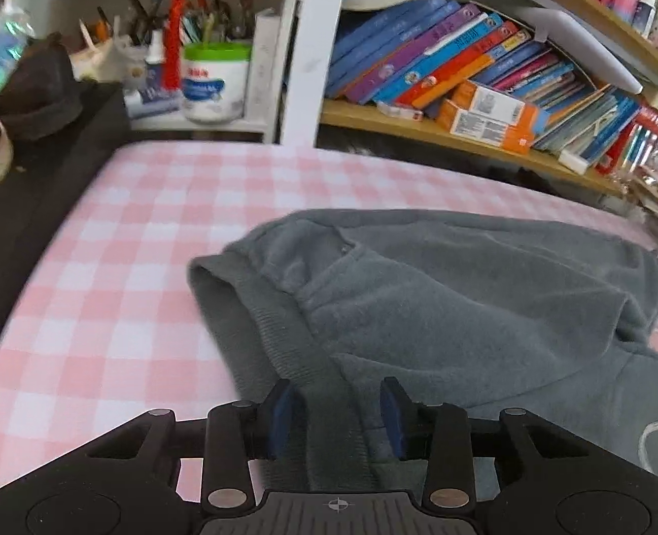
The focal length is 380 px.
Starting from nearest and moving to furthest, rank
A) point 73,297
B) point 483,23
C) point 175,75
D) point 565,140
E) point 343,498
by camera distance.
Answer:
point 343,498, point 73,297, point 175,75, point 483,23, point 565,140

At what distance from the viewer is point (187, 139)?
459 mm

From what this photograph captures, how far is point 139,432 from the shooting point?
0.079m

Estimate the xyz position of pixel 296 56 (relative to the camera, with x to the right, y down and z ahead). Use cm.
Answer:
(-3.6, -22.6, 35.9)

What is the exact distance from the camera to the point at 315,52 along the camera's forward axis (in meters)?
0.359

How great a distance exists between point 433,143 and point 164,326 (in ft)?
1.485

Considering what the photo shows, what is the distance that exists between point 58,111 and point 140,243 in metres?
0.167

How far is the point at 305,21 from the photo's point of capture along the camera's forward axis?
0.334 m

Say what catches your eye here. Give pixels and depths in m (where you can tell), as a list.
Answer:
- pink checkered tablecloth [126,260]: 0.234 m
- gray sweatpants [466,295]
- white tub [215,81]: 0.410 m

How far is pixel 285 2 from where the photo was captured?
371 mm

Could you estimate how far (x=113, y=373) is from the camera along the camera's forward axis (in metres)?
0.168

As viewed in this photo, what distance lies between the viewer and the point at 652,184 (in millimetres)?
542

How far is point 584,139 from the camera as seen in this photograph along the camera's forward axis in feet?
1.849

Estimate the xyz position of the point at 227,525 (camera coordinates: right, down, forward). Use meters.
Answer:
(-0.017, 0.041, 0.049)

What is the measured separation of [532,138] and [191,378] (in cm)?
55.4

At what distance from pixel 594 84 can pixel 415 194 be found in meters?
0.451

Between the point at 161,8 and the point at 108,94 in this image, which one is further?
the point at 161,8

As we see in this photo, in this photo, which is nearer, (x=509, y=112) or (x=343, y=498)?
(x=343, y=498)
